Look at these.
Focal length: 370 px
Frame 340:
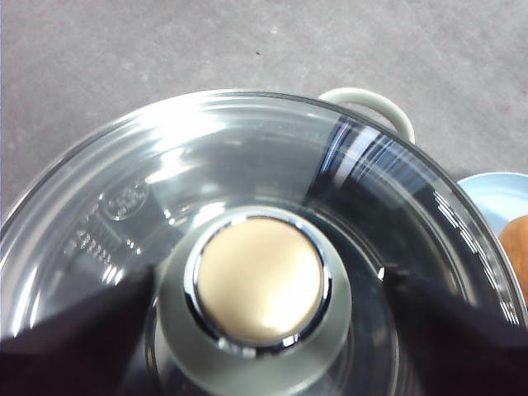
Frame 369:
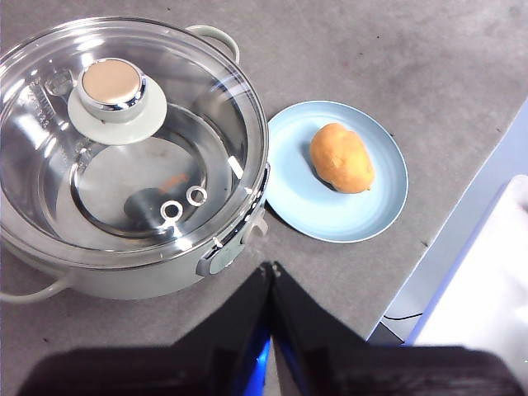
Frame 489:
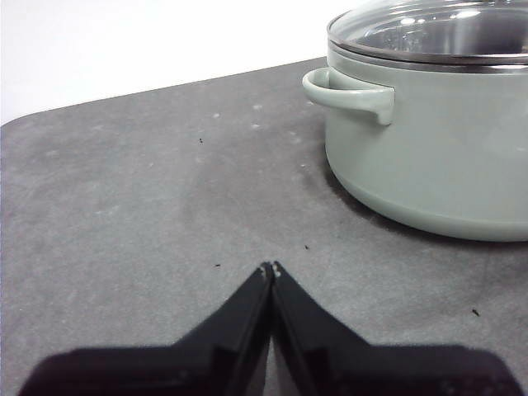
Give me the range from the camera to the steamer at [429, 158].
~0.240 meters.

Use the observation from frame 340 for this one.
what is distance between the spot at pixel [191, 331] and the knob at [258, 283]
~0.031 meters.

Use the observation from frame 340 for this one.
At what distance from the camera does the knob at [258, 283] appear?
~0.118 meters.

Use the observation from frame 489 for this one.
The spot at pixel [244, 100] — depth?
~0.605 meters.

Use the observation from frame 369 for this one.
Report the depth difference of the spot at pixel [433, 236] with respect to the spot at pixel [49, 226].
~0.153 meters.

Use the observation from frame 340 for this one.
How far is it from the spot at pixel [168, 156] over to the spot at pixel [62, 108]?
~0.221 meters.

